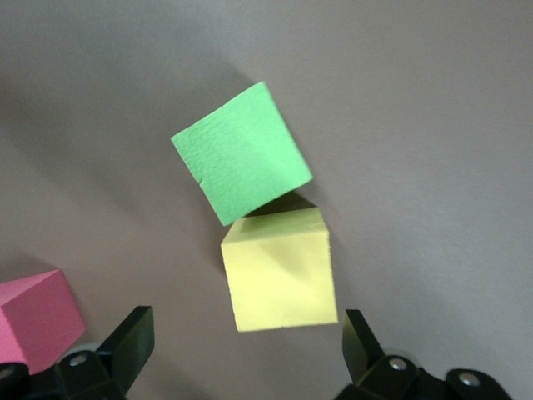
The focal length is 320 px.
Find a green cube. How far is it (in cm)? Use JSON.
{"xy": [241, 152], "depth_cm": 17.8}
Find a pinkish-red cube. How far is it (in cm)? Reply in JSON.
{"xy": [33, 316], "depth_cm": 23.4}
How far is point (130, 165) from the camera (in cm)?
24.6
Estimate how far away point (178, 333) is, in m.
0.275
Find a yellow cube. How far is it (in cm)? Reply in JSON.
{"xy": [280, 268], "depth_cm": 19.0}
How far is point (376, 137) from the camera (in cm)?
22.9
